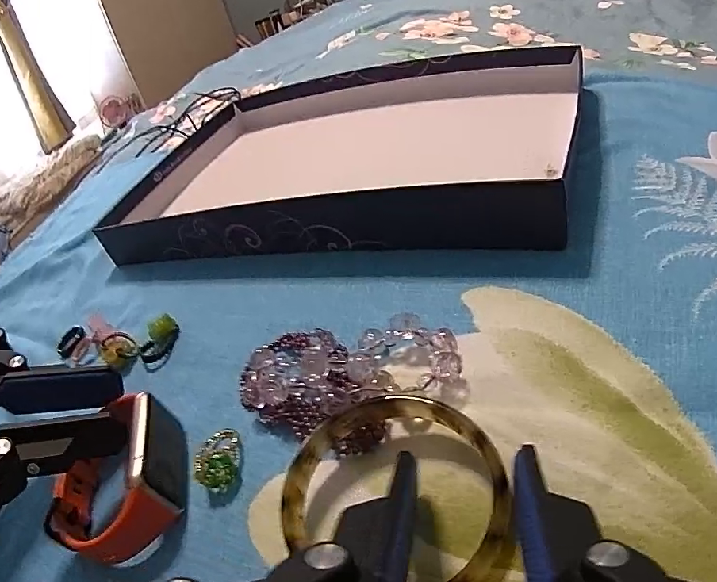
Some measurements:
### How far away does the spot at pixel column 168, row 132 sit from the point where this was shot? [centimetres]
Around 96.2 centimeters

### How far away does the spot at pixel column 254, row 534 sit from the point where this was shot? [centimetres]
Around 13.3 centimeters

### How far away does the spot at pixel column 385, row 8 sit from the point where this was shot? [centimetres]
Around 98.2 centimeters

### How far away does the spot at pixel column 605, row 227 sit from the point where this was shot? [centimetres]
Around 17.9 centimeters

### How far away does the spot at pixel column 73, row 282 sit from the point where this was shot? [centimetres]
Around 33.0 centimeters

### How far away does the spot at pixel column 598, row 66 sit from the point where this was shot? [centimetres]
Around 50.2 centimeters

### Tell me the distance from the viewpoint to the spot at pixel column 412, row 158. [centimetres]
Around 27.1 centimeters

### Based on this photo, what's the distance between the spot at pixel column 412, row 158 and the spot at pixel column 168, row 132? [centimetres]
Around 86.7 centimeters

